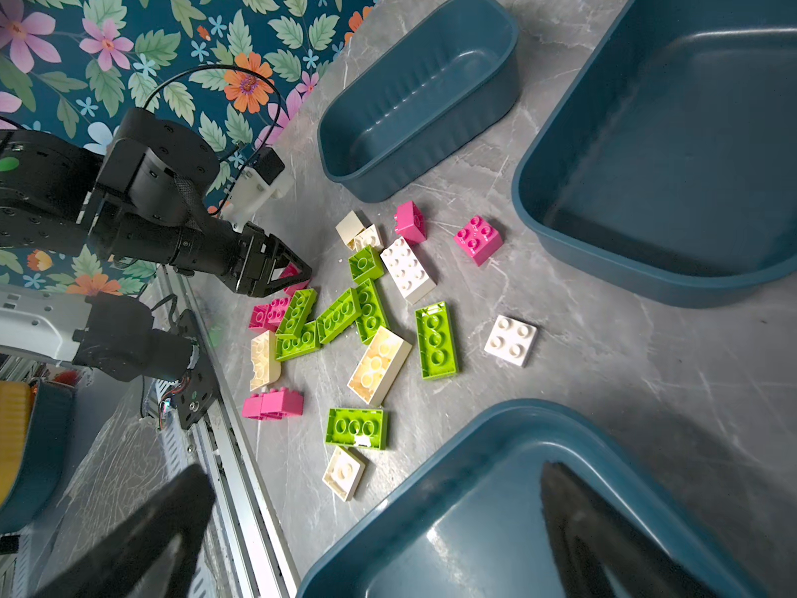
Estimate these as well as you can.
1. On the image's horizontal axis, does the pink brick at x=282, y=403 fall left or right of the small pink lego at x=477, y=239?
left
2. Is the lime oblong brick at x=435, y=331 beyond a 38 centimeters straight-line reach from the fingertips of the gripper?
nope
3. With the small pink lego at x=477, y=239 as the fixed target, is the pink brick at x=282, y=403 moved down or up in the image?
up
